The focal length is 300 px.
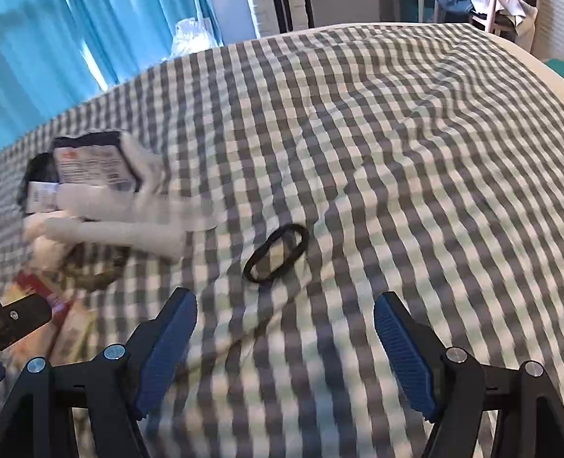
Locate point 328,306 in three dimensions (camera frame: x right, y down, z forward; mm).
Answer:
(27, 45, 166)

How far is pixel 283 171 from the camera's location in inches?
8.67

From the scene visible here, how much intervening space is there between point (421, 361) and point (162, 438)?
153 millimetres

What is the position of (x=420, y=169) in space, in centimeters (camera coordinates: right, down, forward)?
(9.9, -4.1, 19.1)

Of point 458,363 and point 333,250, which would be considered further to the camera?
point 333,250

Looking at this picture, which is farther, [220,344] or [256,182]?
[256,182]

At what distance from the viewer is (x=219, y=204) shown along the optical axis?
21.5 cm

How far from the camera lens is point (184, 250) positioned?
20.3cm

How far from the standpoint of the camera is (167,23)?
1461 millimetres

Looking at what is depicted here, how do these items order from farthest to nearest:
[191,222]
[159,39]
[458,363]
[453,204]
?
1. [159,39]
2. [191,222]
3. [453,204]
4. [458,363]

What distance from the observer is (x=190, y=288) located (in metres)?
0.187

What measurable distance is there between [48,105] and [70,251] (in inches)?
64.70

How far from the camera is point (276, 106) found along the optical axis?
0.793ft

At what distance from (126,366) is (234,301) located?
0.340 ft

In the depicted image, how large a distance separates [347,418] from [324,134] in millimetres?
200

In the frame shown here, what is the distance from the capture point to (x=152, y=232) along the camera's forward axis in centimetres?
20.4

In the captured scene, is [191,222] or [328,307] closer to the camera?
[328,307]

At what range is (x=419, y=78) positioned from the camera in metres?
0.249

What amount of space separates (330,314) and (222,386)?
2.94 inches

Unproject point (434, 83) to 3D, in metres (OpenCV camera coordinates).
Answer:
(0.152, -0.144, 0.241)

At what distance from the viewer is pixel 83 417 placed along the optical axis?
138 millimetres

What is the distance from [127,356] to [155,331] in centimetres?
1.4

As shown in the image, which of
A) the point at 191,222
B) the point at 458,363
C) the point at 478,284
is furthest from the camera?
the point at 191,222
